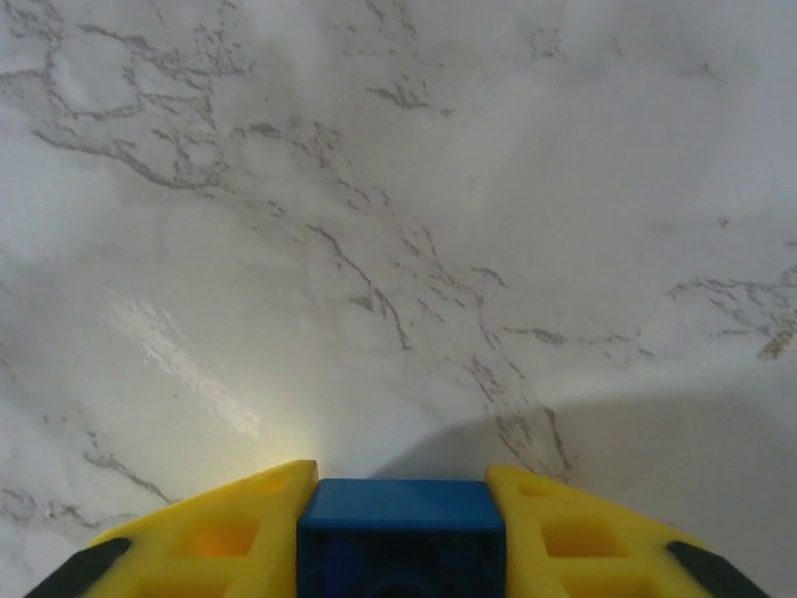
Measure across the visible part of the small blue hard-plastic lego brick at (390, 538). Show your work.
Real size ≈ 3.1 cm
Opposite edges: (298, 538), (504, 538)
Size in the image = 504 − 298 = 206 px
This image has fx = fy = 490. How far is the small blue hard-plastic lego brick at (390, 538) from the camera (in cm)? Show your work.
Depth = focal length × real size / size in the image = 490 × 3.1 / 206 = 7.4 cm
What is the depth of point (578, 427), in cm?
9.5
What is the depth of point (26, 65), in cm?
9.9
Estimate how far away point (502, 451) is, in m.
0.096
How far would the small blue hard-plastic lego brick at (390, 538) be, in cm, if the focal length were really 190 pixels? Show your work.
Depth = focal length × real size / size in the image = 190 × 3.1 / 206 = 2.9 cm
